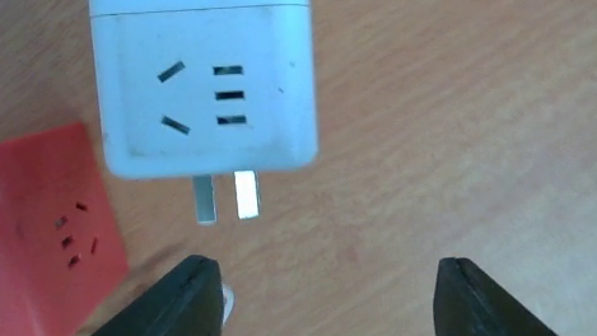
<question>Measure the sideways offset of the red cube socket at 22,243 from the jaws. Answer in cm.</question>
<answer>Estimate: 8.1 cm left.</answer>
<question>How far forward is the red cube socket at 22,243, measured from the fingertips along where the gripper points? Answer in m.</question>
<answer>0.028 m along the approach axis.</answer>
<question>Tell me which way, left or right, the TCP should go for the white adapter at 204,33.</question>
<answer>For the white adapter at 204,33, it's left.</answer>
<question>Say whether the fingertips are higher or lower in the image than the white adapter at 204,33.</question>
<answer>In the image, the fingertips appear lower than the white adapter at 204,33.</answer>
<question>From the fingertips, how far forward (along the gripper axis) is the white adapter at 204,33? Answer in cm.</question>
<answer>4.8 cm forward.</answer>
